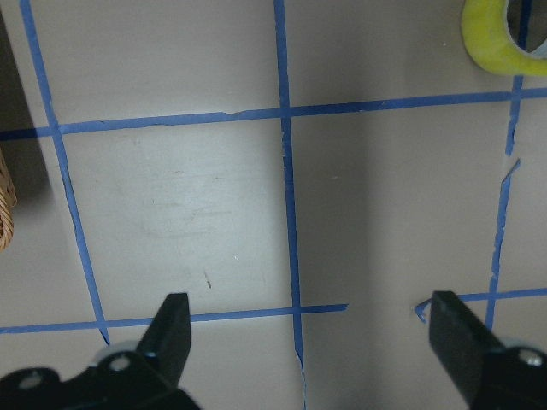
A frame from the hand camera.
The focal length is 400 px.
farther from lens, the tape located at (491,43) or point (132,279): point (132,279)
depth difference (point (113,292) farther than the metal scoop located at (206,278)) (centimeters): Not in the image.
